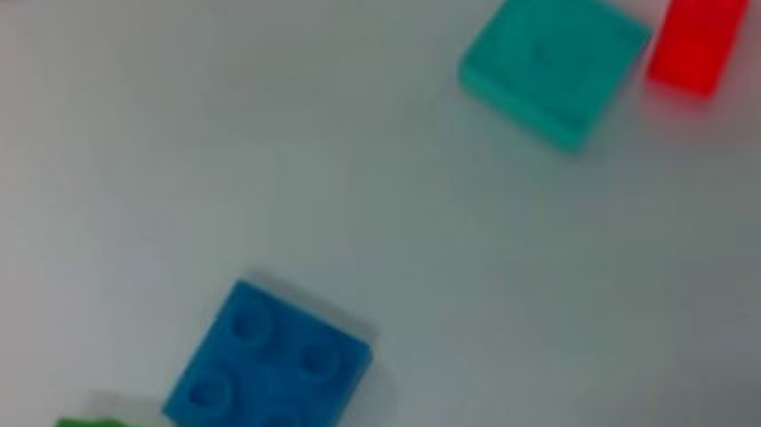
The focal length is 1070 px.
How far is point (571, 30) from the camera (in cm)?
23.1
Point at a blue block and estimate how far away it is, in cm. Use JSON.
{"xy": [272, 374], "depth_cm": 20.8}
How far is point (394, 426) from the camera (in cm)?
21.5
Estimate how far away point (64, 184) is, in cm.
23.1
